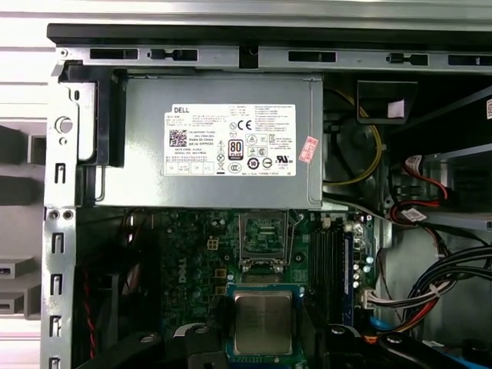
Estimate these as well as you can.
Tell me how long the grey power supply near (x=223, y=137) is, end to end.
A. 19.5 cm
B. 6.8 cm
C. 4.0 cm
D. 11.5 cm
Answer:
D
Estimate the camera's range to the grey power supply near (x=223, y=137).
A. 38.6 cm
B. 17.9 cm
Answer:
B
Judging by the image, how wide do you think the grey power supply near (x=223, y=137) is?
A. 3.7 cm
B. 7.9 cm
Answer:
B
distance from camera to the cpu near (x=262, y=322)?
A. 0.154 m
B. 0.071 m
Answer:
A
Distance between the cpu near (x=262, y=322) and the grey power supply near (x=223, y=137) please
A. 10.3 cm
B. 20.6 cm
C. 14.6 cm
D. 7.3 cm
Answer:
A
